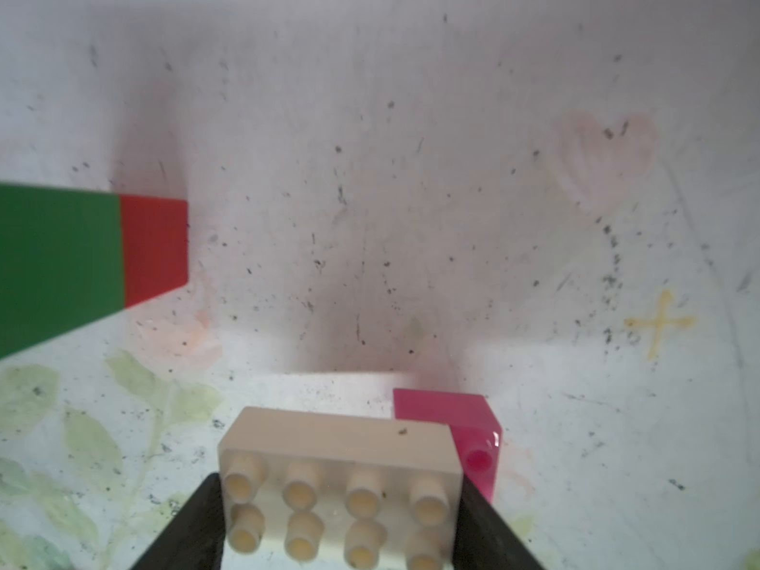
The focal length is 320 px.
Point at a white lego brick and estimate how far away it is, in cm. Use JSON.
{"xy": [344, 489], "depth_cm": 8.3}
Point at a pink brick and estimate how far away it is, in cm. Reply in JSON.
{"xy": [479, 442], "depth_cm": 10.7}
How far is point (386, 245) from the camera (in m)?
0.13
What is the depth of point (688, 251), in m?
0.12
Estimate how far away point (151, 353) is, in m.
0.14
